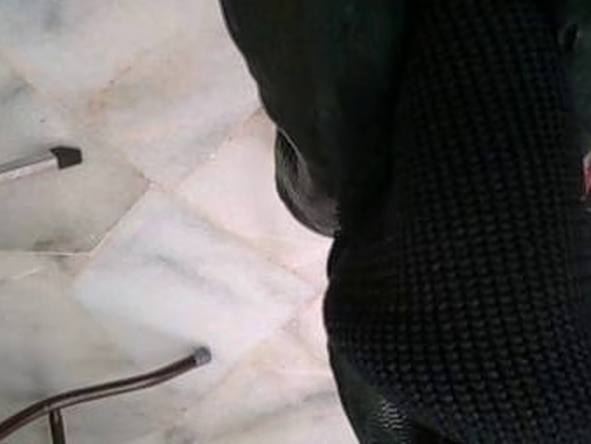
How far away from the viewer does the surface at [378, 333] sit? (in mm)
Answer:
60
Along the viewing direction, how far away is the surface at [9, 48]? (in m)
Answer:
0.90
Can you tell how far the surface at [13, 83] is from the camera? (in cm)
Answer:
92
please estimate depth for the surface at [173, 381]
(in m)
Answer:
1.13
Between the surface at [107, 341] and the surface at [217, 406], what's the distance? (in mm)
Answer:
201
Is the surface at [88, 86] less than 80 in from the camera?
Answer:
Yes
